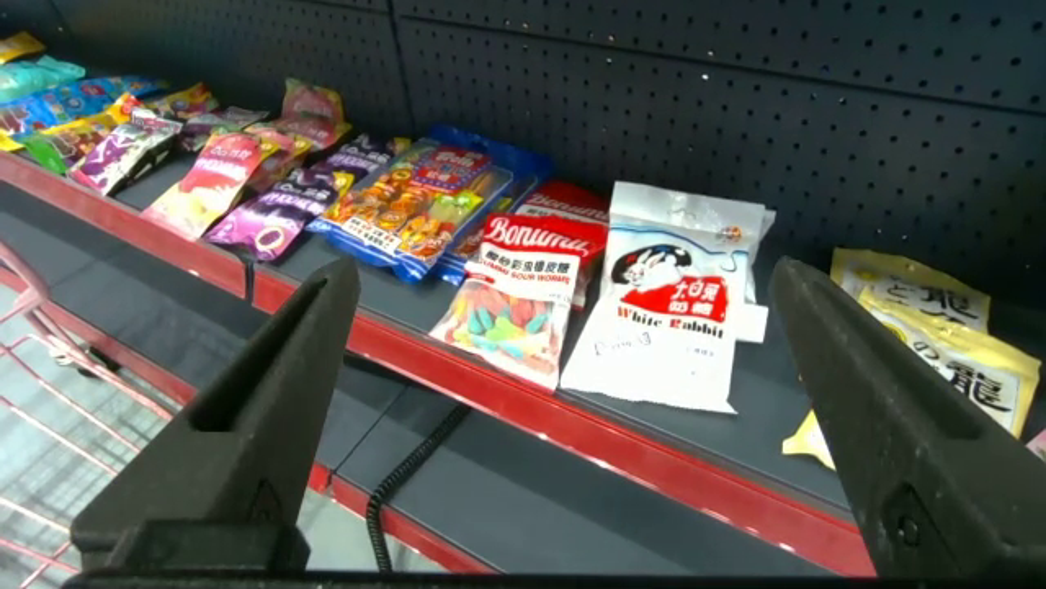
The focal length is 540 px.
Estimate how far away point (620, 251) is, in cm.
50.5
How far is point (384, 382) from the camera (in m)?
0.949
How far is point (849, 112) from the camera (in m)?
0.484
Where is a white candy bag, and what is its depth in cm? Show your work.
Pixel: (670, 295)
Opposite edges: (601, 287), (765, 313)
Size in the image = sqrt((765 - 601)^2 + (313 - 287)^2) = 166 px
Physical size ≈ 14.4 cm
Distance from the camera = focal length * physical size / size in the image = 540 * 14.4 / 166 = 46.8 cm
